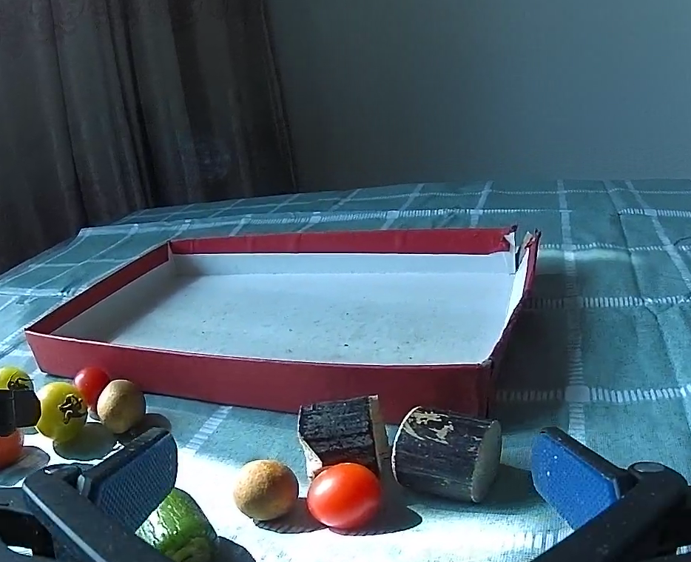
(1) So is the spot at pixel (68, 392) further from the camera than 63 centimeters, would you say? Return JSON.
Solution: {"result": false}
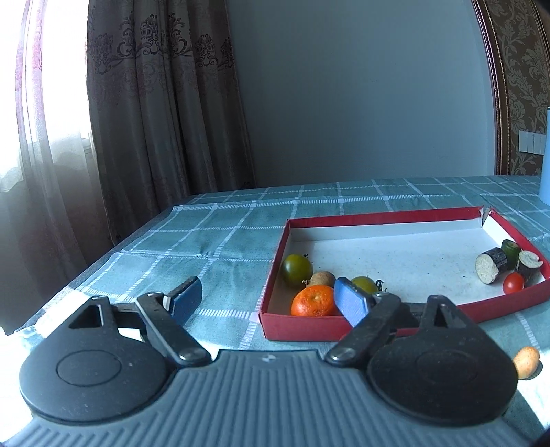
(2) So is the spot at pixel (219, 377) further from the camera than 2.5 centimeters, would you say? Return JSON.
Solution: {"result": true}
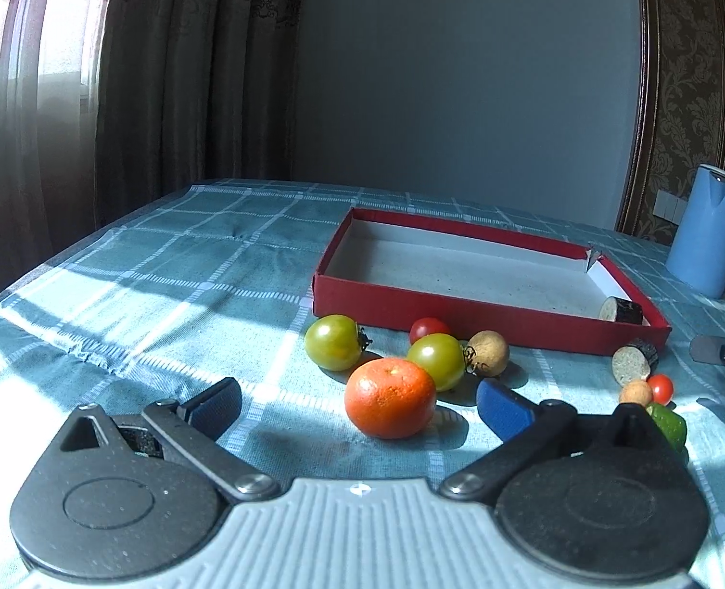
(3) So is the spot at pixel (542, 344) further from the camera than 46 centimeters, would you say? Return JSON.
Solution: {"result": false}
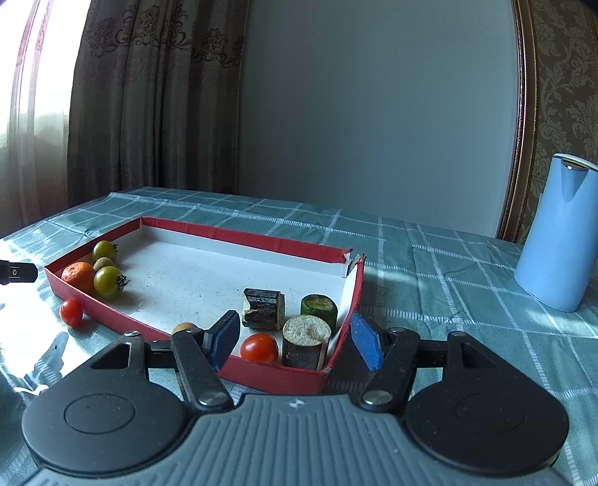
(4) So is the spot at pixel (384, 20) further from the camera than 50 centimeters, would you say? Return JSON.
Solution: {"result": true}
